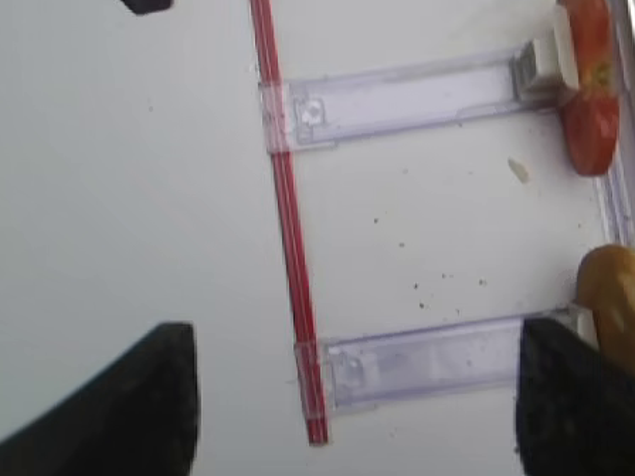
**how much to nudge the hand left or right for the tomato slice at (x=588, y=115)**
Approximately 0.106 m right.

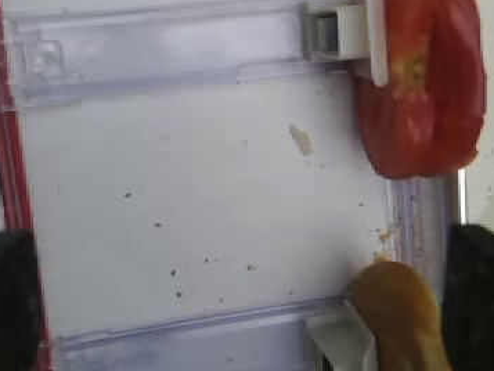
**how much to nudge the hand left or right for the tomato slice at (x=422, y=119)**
Approximately 0.066 m right.

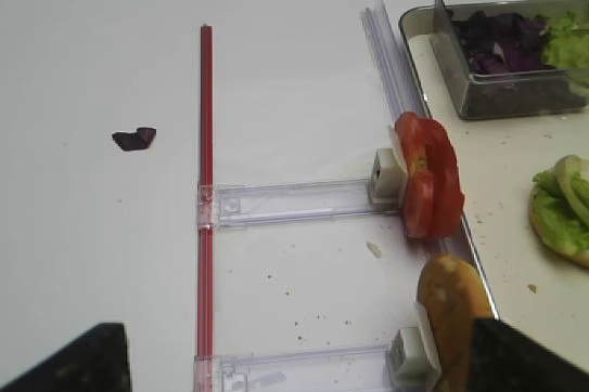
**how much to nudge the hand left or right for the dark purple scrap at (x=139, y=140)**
Approximately 0.129 m left.

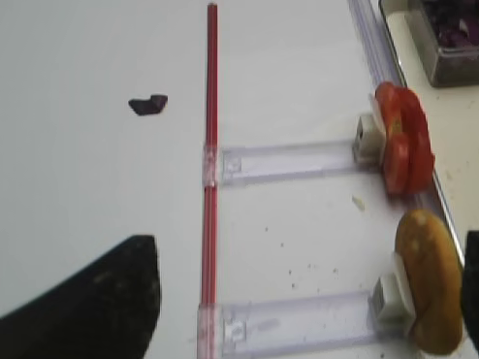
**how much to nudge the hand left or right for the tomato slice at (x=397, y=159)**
Approximately 0.068 m right.

